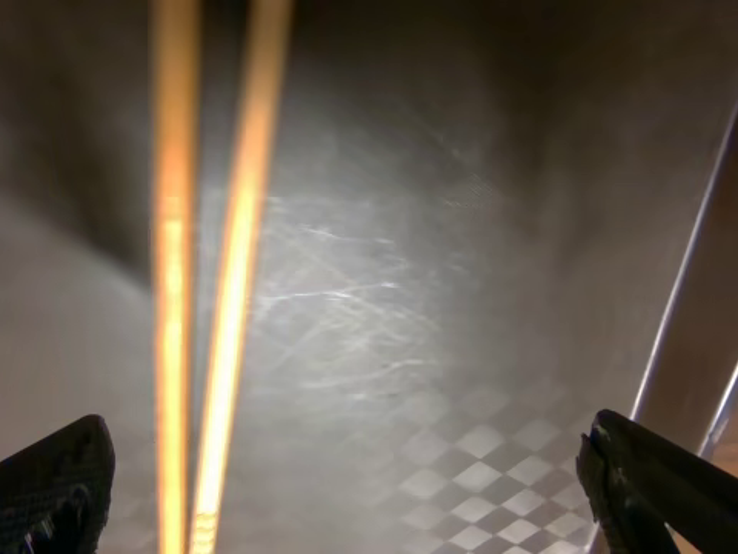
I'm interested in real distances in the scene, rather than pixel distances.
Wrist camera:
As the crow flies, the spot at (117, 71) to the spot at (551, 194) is nine centimetres.
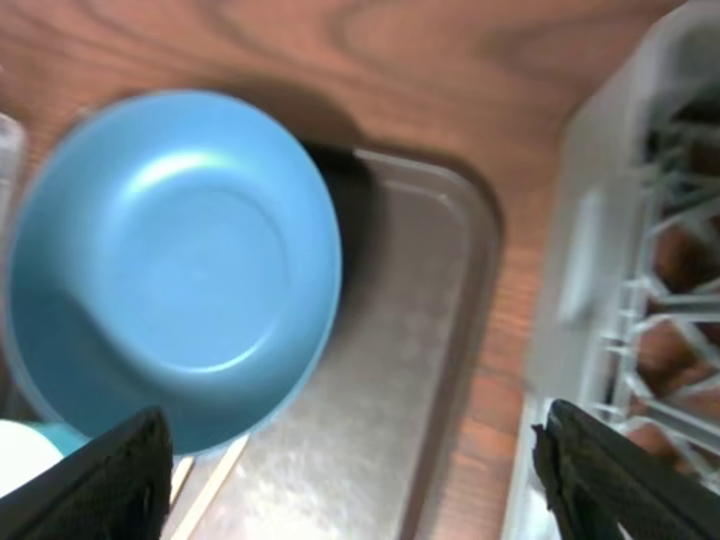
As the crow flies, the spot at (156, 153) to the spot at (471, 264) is twenty centimetres.
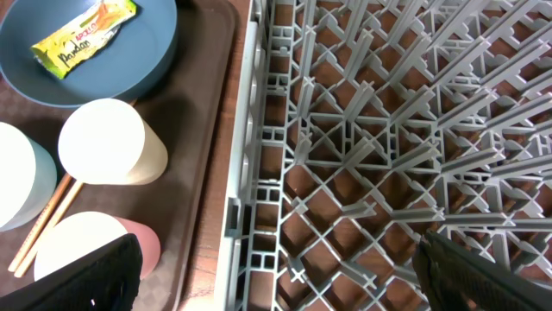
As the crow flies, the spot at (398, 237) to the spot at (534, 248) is thirteen centimetres.
